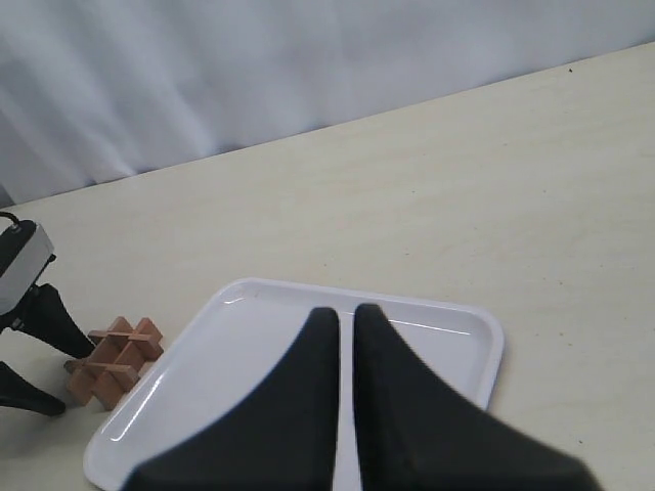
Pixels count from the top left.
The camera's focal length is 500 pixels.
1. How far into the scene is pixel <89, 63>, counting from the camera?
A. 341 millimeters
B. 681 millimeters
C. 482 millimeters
B.
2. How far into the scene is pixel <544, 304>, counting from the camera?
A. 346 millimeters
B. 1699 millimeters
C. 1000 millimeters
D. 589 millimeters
A.
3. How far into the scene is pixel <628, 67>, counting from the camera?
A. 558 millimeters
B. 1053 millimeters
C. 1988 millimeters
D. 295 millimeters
A.
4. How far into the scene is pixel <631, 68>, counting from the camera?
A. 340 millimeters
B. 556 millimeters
B.
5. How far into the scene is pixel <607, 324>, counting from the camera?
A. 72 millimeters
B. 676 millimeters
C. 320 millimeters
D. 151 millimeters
C.
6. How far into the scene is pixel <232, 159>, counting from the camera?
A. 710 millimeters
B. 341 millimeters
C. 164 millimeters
A.
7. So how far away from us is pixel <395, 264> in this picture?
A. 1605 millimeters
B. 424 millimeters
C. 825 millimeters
B.
